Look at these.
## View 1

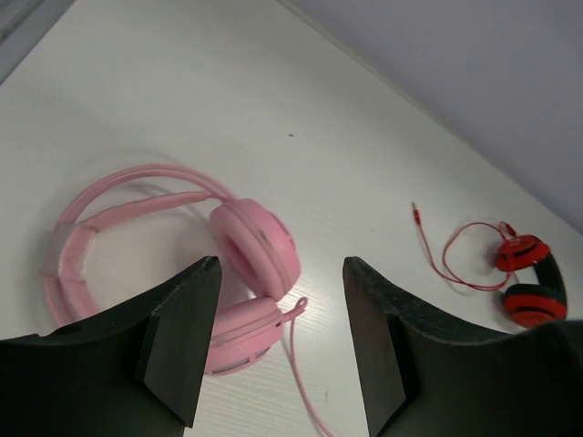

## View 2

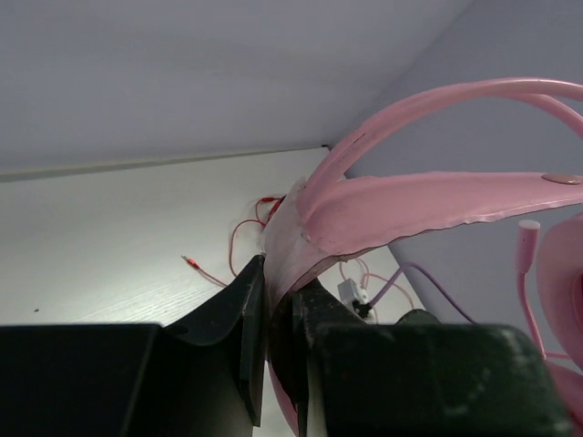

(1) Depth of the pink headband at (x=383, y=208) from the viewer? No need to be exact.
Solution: Looks like 121 millimeters.
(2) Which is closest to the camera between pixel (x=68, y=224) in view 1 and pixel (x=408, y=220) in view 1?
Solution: It's pixel (x=68, y=224) in view 1.
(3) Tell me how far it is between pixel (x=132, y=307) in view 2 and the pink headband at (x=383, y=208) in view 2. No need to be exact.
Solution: About 539 millimeters.
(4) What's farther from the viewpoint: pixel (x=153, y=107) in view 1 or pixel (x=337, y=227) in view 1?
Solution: I'd go with pixel (x=337, y=227) in view 1.
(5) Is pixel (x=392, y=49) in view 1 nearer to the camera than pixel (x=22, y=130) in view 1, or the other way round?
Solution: Going with pixel (x=22, y=130) in view 1.
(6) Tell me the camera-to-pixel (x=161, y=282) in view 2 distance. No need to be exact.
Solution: Maybe 603 millimeters.
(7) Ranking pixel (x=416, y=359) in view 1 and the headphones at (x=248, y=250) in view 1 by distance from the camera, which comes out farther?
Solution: The headphones at (x=248, y=250) in view 1 is the more distant one.
